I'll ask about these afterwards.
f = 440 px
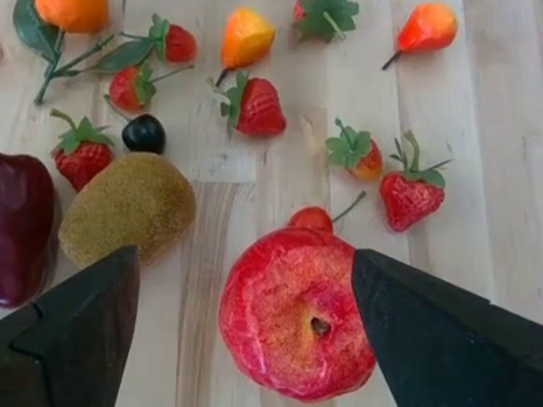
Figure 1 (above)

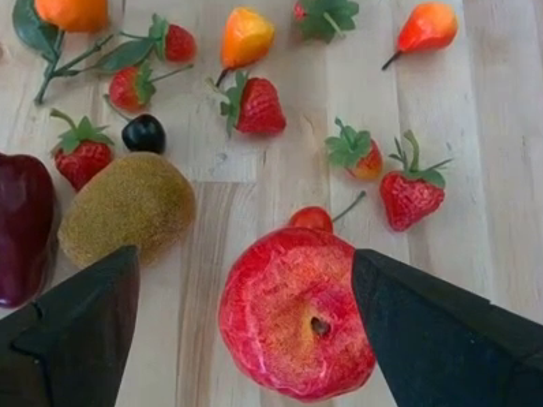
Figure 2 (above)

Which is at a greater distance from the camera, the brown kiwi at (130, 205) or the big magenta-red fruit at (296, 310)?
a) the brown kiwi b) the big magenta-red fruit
a)

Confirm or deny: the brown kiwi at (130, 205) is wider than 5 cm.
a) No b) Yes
b)

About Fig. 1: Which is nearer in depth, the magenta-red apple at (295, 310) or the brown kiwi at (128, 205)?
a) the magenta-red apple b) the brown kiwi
a)

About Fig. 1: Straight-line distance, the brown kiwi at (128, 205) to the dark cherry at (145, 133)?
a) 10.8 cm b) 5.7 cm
b)

